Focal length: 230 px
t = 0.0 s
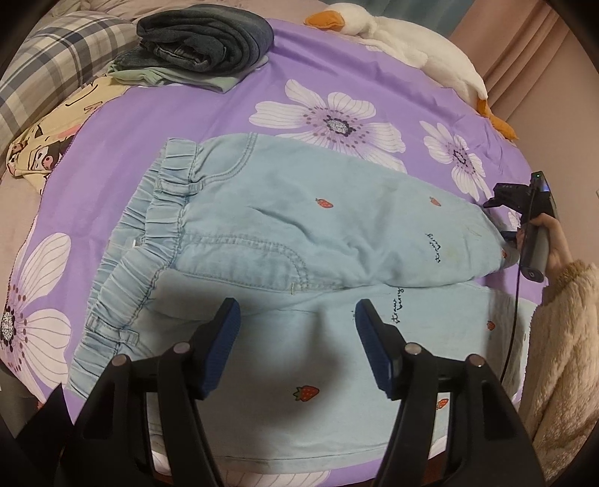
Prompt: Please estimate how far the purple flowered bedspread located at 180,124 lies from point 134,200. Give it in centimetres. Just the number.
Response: 12.6

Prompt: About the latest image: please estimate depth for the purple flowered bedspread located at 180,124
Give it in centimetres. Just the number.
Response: 21.8

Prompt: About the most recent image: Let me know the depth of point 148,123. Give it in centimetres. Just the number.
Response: 20.2

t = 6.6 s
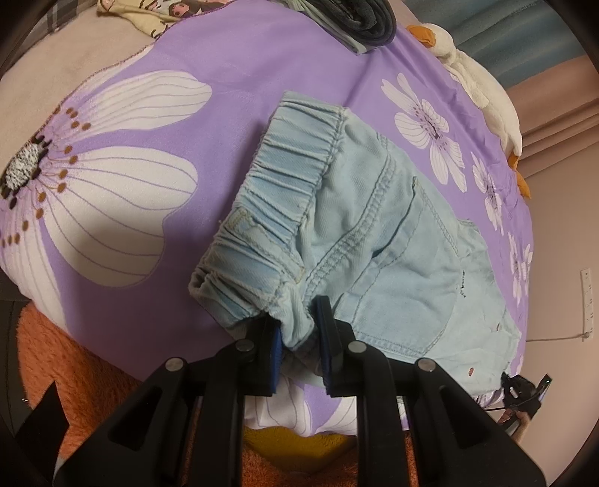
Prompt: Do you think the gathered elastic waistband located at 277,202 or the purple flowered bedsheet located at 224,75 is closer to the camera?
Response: gathered elastic waistband

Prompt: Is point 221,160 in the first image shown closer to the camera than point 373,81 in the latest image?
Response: Yes

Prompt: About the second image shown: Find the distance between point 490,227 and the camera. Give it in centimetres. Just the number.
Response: 38.0

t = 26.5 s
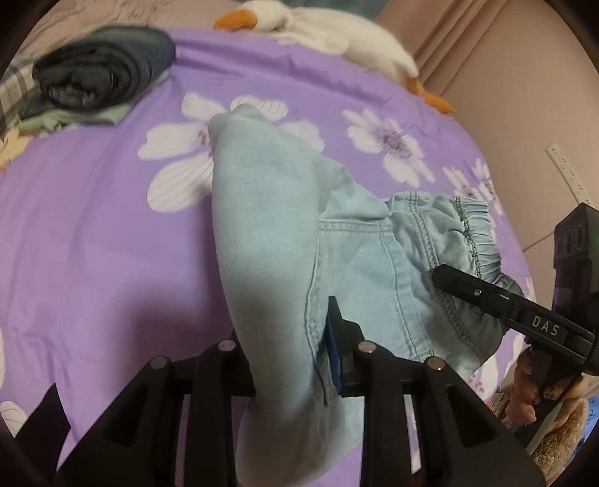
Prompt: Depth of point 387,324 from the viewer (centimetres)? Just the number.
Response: 14.2

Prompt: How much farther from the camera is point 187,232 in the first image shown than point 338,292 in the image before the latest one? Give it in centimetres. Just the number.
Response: 3.0

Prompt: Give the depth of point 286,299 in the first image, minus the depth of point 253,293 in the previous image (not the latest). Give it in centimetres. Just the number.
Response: 6.7

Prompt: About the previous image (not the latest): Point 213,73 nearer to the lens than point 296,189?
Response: No

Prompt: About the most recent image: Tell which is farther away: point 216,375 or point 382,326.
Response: point 382,326

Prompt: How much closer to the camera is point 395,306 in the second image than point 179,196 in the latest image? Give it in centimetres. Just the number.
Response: 4.5

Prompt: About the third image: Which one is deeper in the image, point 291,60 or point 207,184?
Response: point 291,60

